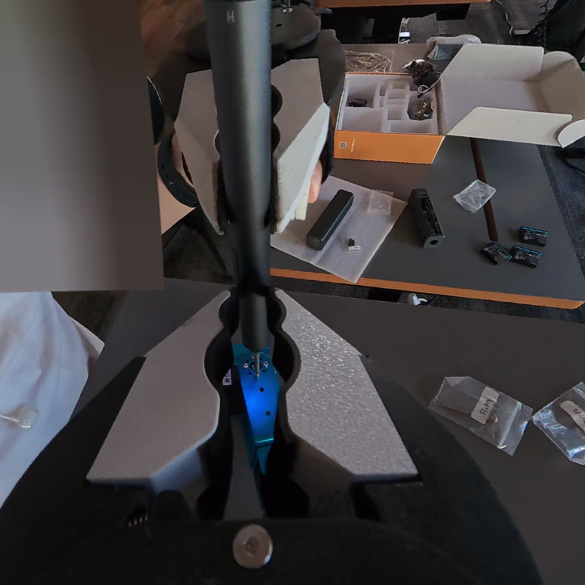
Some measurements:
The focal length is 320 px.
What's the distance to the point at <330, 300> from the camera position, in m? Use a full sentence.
From the viewpoint of this photo, the point at <330, 300> is 0.325 m away.
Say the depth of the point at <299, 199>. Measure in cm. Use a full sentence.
The range from the camera to the point at <299, 199> is 13.3 cm.
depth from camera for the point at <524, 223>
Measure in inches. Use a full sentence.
From the viewpoint of this photo, the point at <524, 223> is 34.9 in away.
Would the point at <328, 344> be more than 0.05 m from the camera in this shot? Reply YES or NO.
YES
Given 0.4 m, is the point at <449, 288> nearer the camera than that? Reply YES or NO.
NO
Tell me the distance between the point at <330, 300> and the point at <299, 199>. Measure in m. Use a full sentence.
As the crow flies, the point at <330, 300> to the point at <299, 199> is 0.200 m.
